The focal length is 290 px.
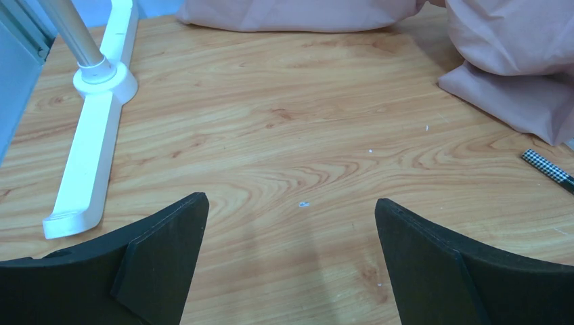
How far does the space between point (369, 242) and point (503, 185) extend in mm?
129

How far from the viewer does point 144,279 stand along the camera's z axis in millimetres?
88

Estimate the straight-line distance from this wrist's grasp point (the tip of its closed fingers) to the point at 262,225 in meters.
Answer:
0.098

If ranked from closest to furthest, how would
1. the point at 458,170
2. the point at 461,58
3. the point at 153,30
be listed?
the point at 458,170
the point at 461,58
the point at 153,30

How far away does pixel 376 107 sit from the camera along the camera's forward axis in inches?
11.97

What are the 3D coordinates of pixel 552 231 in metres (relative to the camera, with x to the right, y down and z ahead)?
(0.200, 0.050, 0.222)

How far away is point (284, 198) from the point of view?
0.252 metres

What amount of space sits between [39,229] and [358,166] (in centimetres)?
28.4

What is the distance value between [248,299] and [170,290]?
115 millimetres

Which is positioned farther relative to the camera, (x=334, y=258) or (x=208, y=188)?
(x=208, y=188)

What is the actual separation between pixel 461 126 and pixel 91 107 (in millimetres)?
373

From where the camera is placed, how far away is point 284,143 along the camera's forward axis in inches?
11.22

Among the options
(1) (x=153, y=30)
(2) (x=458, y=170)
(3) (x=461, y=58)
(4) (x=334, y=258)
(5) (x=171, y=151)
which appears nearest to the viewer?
(4) (x=334, y=258)

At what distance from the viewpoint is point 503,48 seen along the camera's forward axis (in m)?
0.259

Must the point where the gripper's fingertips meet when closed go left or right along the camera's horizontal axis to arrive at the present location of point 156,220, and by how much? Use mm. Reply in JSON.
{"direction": "left", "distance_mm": 48}

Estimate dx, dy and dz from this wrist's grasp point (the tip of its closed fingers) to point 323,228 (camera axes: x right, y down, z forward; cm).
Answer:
(2.6, 3.2, 8.6)

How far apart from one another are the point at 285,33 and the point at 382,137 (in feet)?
0.672

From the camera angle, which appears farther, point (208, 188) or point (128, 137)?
point (128, 137)

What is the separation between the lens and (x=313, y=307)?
203 mm

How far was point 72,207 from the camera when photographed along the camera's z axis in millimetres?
237

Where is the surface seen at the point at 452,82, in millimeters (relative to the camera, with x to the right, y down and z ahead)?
(165, -85, 298)

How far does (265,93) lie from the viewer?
0.326 metres

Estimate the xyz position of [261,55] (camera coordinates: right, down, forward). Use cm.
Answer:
(-3.8, -13.8, 36.4)

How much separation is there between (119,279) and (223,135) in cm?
22.9

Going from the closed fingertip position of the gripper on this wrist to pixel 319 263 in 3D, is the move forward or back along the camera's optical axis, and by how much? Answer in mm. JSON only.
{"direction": "forward", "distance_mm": 70}

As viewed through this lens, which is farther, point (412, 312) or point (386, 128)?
point (386, 128)

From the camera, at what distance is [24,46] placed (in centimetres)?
40.2
